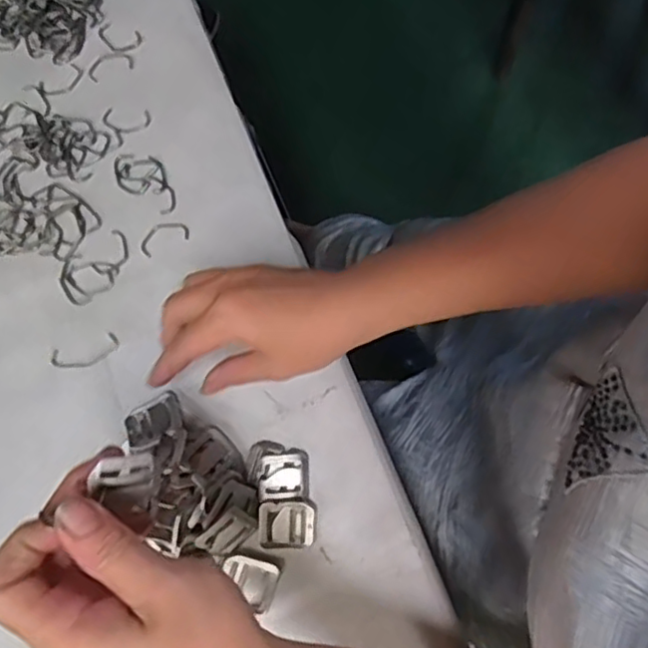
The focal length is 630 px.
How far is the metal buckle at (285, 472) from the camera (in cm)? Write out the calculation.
Opposite edges: (255, 474), (308, 474)
True span ≈ 3.4 cm
Apparent span = 308 - 255 = 53 px
Depth = focal length · true span / apparent span = 630 · 3.4 / 53 = 40.4 cm
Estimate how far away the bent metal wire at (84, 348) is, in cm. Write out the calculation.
Opposite edges: (49, 358), (119, 345)
True span ≈ 4.7 cm
Apparent span = √((119 - 49)² + (358 - 345)²) = 71 px
Depth = focal length · true span / apparent span = 630 · 4.7 / 71 = 41.7 cm
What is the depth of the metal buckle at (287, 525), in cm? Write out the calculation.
Opposite edges: (258, 524), (316, 524)
True span ≈ 3.6 cm
Apparent span = 316 - 258 = 58 px
Depth = focal length · true span / apparent span = 630 · 3.6 / 58 = 39.1 cm
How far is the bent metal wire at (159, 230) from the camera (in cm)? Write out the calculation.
Opposite edges: (139, 248), (187, 226)
True span ≈ 3.6 cm
Apparent span = √((187 - 139)² + (248 - 226)²) = 53 px
Depth = focal length · true span / apparent span = 630 · 3.6 / 53 = 42.8 cm
